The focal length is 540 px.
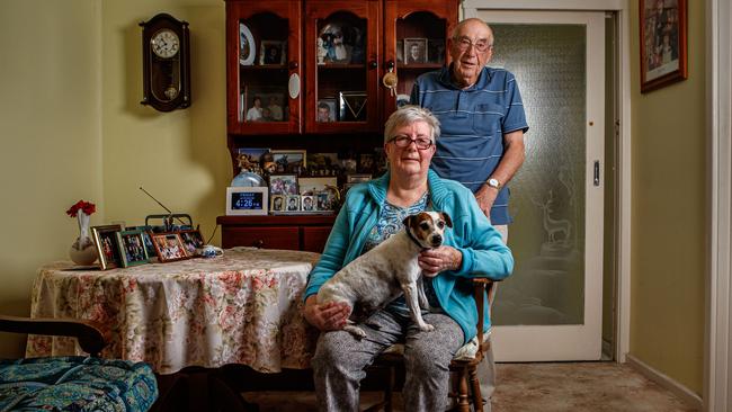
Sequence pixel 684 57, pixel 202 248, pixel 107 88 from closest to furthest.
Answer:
pixel 202 248 → pixel 684 57 → pixel 107 88

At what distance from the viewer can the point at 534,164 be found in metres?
3.19

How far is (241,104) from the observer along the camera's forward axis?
2.87m

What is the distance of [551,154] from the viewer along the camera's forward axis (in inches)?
125

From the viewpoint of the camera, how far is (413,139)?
5.64 feet

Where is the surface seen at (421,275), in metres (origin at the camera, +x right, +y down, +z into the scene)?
(0.17, 0.21, 1.65)

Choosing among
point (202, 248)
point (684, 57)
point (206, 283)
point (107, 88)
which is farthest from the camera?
point (107, 88)

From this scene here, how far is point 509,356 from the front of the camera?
3158mm

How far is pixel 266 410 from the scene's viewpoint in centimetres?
241

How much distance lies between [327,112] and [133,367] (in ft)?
5.78

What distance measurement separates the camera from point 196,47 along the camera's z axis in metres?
3.09

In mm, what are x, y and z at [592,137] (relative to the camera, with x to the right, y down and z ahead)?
(1319, -396, 3156)

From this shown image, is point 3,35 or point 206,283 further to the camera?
point 3,35

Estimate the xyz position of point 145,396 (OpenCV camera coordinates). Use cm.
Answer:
(-58, 51, 144)

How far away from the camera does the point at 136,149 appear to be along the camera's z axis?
3094 millimetres

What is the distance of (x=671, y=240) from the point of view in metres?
2.67

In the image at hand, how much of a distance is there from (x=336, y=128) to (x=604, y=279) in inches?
71.8

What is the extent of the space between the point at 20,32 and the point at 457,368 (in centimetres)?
228

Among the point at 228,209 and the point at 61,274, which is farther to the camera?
the point at 228,209

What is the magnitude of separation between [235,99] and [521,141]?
147 cm

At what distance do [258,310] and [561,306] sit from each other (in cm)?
214

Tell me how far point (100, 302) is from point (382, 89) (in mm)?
1753

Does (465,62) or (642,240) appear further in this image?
(642,240)
